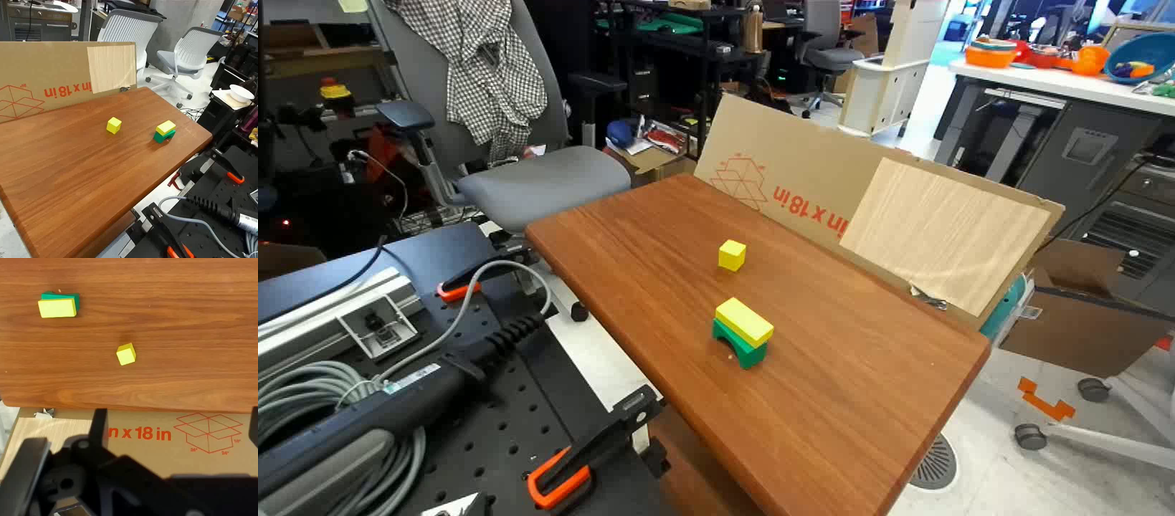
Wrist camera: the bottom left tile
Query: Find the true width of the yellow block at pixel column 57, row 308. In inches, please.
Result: approx. 1.1 in
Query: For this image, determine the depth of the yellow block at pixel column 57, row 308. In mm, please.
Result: approx. 451 mm
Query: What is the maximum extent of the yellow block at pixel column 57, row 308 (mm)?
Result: approx. 63 mm
